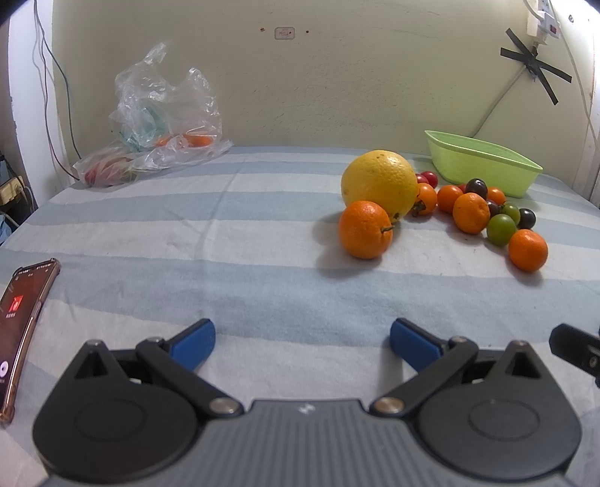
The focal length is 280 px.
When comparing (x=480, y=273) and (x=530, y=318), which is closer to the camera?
(x=530, y=318)

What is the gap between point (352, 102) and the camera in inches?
18.01

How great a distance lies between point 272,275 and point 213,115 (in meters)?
0.39

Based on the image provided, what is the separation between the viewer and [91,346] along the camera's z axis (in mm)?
74

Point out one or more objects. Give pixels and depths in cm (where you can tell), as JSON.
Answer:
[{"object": "lit screen", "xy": [20, 318]}, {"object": "big round yellow citrus fruit", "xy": [379, 184], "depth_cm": 20.8}, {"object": "small orange mandarin", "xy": [365, 229], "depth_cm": 19.0}, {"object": "crinkly clear plastic bag", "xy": [161, 116]}]

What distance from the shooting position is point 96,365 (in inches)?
2.83

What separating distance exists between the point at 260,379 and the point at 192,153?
39.6cm

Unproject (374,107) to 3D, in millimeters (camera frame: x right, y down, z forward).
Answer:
(127, -281, 460)

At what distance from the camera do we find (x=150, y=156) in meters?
0.36

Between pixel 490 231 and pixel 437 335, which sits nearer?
pixel 437 335

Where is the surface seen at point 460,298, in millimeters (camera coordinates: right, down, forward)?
(108, 29, 173)

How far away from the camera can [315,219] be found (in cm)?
25.6

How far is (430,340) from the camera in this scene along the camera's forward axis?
0.10 metres

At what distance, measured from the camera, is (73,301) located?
0.17m

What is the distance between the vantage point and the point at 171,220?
0.864 feet

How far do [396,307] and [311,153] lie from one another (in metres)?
0.35

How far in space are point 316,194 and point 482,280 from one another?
190mm

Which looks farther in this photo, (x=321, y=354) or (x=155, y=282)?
(x=155, y=282)
